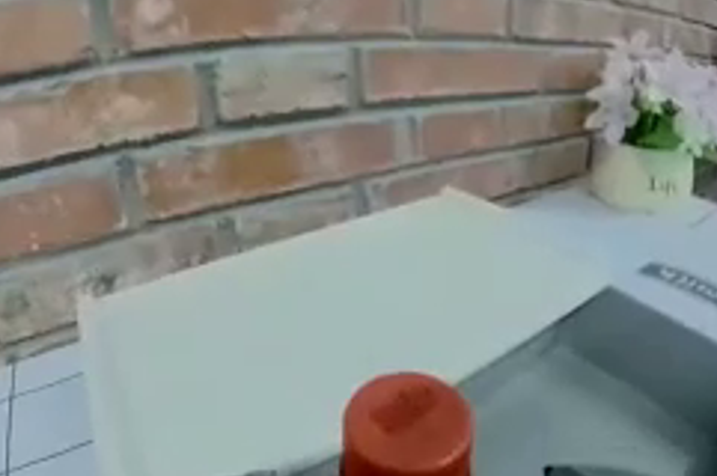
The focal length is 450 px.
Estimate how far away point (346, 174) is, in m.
0.382
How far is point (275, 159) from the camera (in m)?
0.340
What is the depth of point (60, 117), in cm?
24.0
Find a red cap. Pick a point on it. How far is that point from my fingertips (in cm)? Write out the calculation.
Where the fingertips would meet: pixel (434, 459), depth ≈ 11.0 cm
Red cap: pixel (409, 423), depth ≈ 9.6 cm
Ahead = object depth − fingertip depth = 9.6 − 11.0 = -1.4 cm
Right of the fingertips ≈ -0.7 cm
Down from the fingertips ≈ -1.6 cm
Total distance = √(ahead² + right² + down²) = √((-1.4)² + (-0.7)² + (-1.6)²) = 2.2 cm
